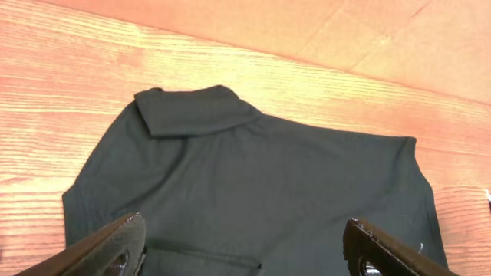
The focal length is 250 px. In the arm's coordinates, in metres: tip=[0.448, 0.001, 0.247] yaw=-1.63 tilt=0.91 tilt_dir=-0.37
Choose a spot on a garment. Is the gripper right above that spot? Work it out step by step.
Garment: at (246, 182)
Spot straight below the gripper: (169, 236)
Offset right in the image ≈ 0.105 m
Offset up in the image ≈ 0.078 m
Image right, in the arm's axes = (cos(yaw), sin(yaw)) = (cos(-1.63), sin(-1.63)) = (-0.059, -0.998)
Image up, in the arm's axes = (-sin(yaw), cos(yaw)) = (0.998, -0.059)
Move = offset right * image right + offset up * image up = 0.105 * (-0.059, -0.998) + 0.078 * (0.998, -0.059) = (0.072, -0.109) m
New position = tip + move = (0.448, 0.001) + (0.072, -0.109) = (0.520, -0.108) m
Length of the move = sqrt(0.072^2 + (-0.109)^2) = 0.131 m
Lined up (within 0.02 m)? 0.131 >= 0.02, so no
